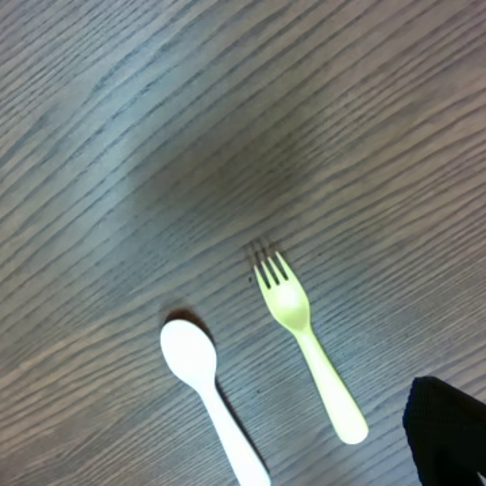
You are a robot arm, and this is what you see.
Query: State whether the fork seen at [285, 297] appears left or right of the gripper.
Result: right
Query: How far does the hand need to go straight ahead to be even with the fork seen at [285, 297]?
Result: 16.9 cm
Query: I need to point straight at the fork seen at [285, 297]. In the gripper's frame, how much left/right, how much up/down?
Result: right 6.0 cm / down 7.8 cm
